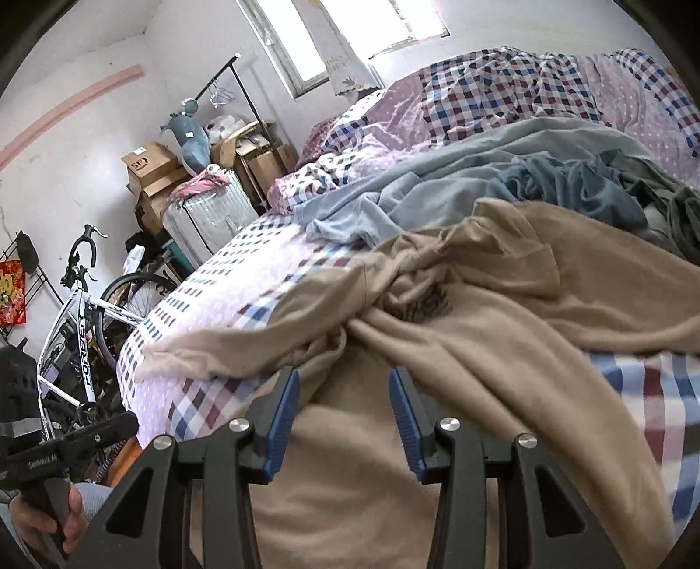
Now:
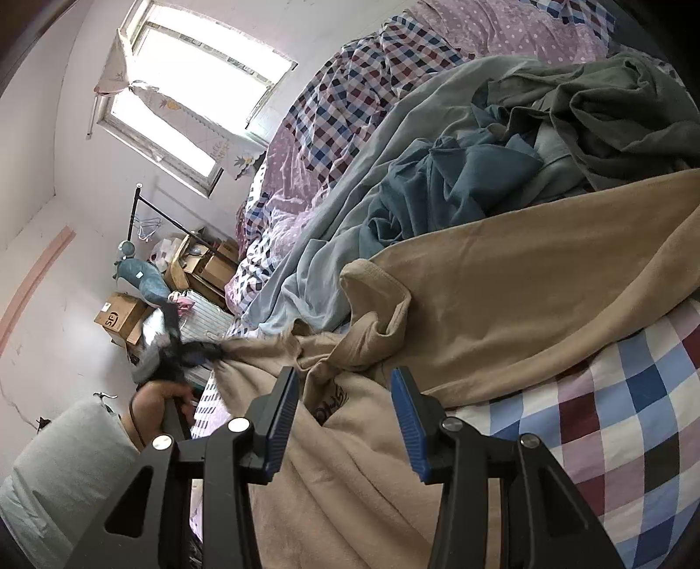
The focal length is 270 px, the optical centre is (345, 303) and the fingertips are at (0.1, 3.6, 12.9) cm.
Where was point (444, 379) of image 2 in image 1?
[561, 318]
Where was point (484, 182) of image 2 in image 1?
[617, 205]
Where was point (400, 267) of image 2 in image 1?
[542, 221]
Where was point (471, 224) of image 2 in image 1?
[603, 224]
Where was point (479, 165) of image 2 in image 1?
[615, 193]
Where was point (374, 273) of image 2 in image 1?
[514, 213]
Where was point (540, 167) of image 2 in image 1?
[645, 225]
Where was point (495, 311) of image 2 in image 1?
[600, 291]
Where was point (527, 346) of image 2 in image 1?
[619, 325]
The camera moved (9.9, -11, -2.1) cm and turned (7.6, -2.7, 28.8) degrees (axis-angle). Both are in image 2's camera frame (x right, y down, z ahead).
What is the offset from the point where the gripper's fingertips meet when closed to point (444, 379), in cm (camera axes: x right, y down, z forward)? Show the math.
Match in image 1: (561, 318)
Lens distortion: too large to triangulate
Estimated depth: about 19.1 cm
Right of the camera: about 7.6 cm
Down from the camera: about 5.8 cm
Offset = (right, down, depth) - fingertips = (7.6, 5.8, 19.1) - (0.1, 3.6, 12.9) = (7.5, 2.2, 6.2) cm
Between the fingers? no
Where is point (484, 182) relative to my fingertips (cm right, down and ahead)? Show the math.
Match in image 1: (617, 205)
Lens distortion: too large to triangulate
Estimated depth: about 18.6 cm
Right of the camera: about 11.5 cm
Down from the camera: about -10.1 cm
Offset = (right, down, depth) - fingertips = (11.5, -10.1, 18.6) - (0.1, 3.6, 12.9) = (11.4, -13.7, 5.7) cm
Between the fingers? no
